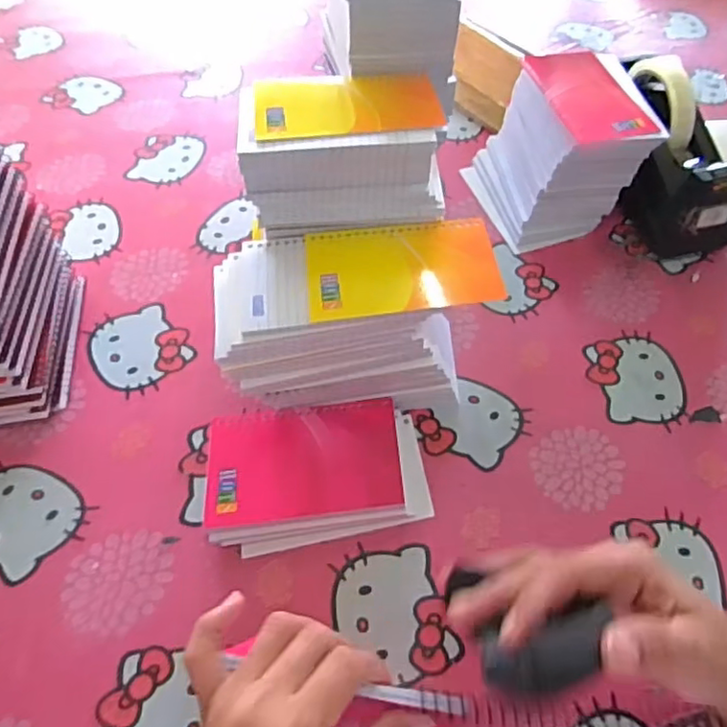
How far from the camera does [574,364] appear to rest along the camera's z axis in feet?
1.64

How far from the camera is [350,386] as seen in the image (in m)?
0.46

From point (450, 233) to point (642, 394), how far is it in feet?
0.67

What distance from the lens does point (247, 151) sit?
400 millimetres

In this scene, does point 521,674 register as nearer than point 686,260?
Yes

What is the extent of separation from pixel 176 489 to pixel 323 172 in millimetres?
247

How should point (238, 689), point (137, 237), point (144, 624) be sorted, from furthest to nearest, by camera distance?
point (137, 237) > point (144, 624) > point (238, 689)

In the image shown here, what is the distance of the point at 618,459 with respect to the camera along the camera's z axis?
0.45 meters

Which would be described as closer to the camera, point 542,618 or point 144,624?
point 542,618

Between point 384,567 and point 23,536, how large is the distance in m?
0.24

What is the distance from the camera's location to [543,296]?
53.7 centimetres

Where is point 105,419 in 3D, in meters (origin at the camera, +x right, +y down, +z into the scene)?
(-0.193, 0.038, 0.503)

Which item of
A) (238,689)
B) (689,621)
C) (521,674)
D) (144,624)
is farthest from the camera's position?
(144,624)

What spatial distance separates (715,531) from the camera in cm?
42.1

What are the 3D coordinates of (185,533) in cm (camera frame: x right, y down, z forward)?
(-11.7, 11.1, 45.1)

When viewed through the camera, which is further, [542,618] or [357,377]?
[357,377]

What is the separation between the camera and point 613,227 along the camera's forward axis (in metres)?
0.57

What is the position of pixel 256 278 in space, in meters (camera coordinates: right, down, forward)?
(-0.070, -0.061, 0.425)

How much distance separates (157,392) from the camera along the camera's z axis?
513 mm

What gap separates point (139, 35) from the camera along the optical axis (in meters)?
0.82

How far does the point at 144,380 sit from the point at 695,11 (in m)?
0.90

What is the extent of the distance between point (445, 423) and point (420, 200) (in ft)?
0.56

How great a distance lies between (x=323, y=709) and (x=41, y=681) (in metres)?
0.21
